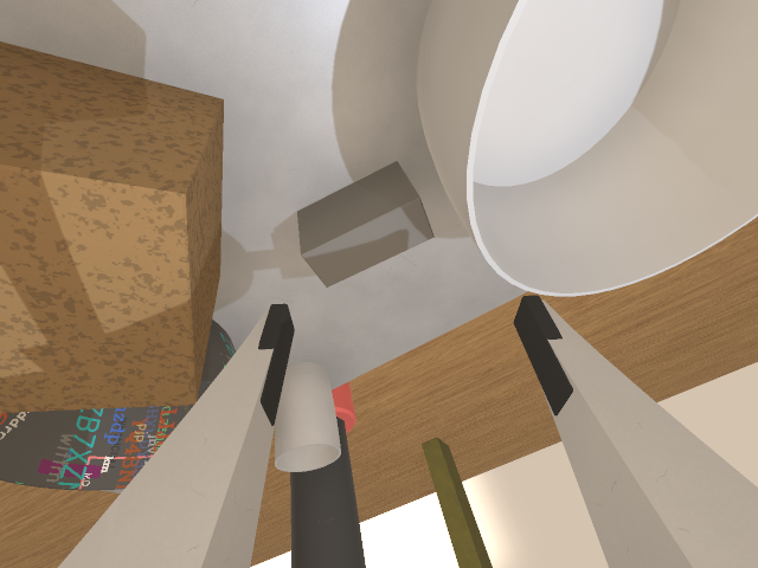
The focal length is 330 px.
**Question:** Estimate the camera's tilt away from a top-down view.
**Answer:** approximately 45 deg

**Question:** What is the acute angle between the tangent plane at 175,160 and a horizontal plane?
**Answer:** approximately 90 deg

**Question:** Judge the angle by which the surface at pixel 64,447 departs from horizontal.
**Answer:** approximately 74 deg

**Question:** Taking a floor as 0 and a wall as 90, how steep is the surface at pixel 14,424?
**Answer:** approximately 73 deg

